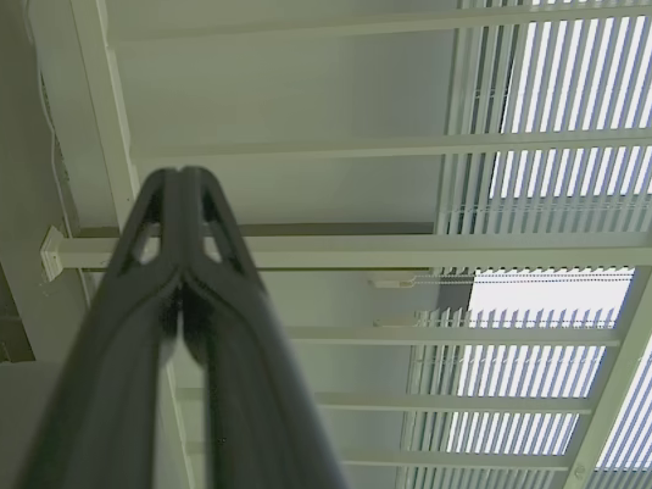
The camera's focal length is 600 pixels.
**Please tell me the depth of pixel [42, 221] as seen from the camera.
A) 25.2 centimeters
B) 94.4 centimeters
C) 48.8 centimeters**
B

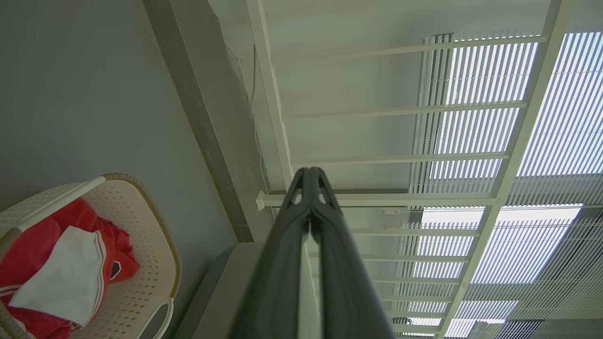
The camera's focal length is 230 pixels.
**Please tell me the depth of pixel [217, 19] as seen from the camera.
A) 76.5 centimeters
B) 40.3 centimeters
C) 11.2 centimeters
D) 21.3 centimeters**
A

